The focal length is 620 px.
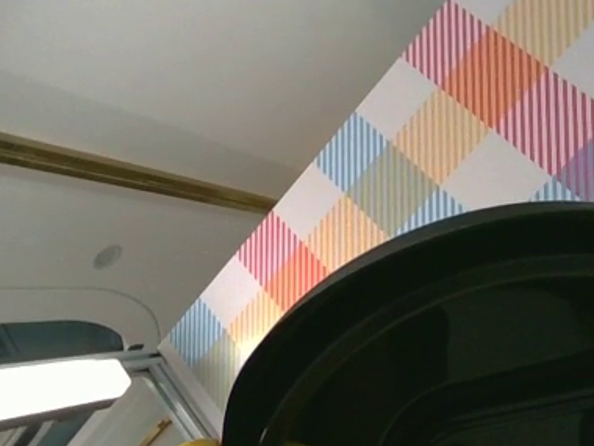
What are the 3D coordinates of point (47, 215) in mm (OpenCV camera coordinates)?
(-965, -31, 2299)

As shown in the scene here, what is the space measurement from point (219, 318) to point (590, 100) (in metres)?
0.554

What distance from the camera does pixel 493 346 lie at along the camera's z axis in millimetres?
103

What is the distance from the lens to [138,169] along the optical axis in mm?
2501

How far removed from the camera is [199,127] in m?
2.582

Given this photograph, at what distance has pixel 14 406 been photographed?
648 mm

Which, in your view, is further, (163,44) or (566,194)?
(163,44)

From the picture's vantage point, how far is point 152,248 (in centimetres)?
299.4

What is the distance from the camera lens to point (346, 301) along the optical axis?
0.279 feet

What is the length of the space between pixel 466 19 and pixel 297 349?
2.535ft

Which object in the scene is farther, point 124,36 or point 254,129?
point 254,129

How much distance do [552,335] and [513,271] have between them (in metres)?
0.025

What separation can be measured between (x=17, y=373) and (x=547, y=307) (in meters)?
0.716

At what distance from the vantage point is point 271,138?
3.035 meters

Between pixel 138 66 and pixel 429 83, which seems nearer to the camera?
pixel 429 83

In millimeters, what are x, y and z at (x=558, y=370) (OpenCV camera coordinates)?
(44, 25, 106)

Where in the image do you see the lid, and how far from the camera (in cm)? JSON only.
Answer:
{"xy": [494, 381], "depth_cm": 10.6}

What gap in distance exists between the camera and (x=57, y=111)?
1.993 m
